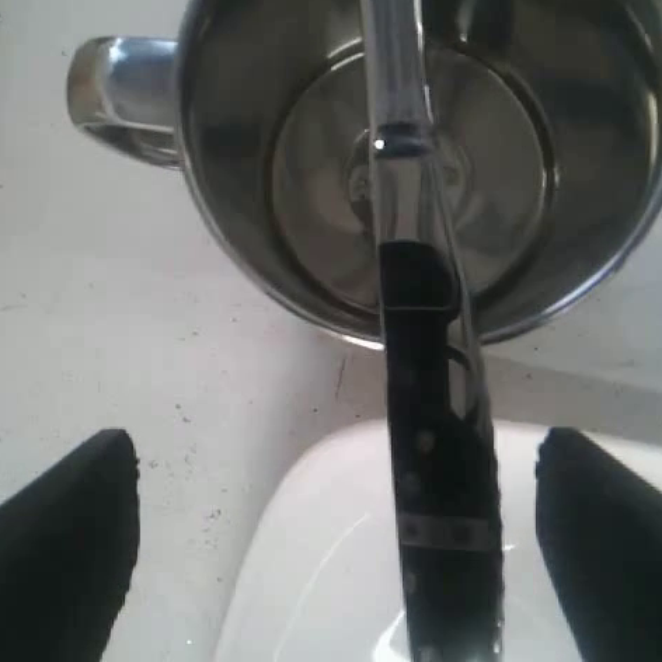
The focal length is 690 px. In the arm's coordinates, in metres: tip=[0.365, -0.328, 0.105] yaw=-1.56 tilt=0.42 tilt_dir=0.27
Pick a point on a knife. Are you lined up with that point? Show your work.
Knife: pixel (432, 411)
Where the gripper would land: (356, 439)
Error right in the picture ~ 0.016 m
Error up in the picture ~ 0.014 m
Picture right, in the arm's axes = (cos(yaw), sin(yaw)) = (cos(-1.56), sin(-1.56)) = (0.011, -1.000)
Picture up, in the arm's axes = (-sin(yaw), cos(yaw)) = (1.000, 0.011)
Move = error right * picture right + error up * picture up = 0.016 * (0.011, -1.000) + 0.014 * (1.000, 0.011) = (0.014, -0.016) m
Goal = tip + move = (0.365, -0.328) + (0.014, -0.016) = (0.379, -0.344) m
Length of the move = sqrt(0.014**2 + (-0.016)**2) = 0.021 m
Lined up (within 0.02 m)? 0.021 >= 0.02, so no
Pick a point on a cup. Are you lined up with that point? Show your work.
Cup: pixel (303, 171)
Where the gripper would land: (356, 439)
Error right in the picture ~ -0.016 m
Error up in the picture ~ 0.069 m
Picture right, in the arm's axes = (cos(yaw), sin(yaw)) = (cos(-1.56), sin(-1.56)) = (0.011, -1.000)
Picture up, in the arm's axes = (-sin(yaw), cos(yaw)) = (1.000, 0.011)
Move = error right * picture right + error up * picture up = -0.016 * (0.011, -1.000) + 0.069 * (1.000, 0.011) = (0.069, 0.017) m
Goal = tip + move = (0.365, -0.328) + (0.069, 0.017) = (0.434, -0.311) m
Length of the move = sqrt(0.069**2 + 0.017**2) = 0.071 m
Lined up (within 0.02 m)? 0.071 >= 0.02, so no
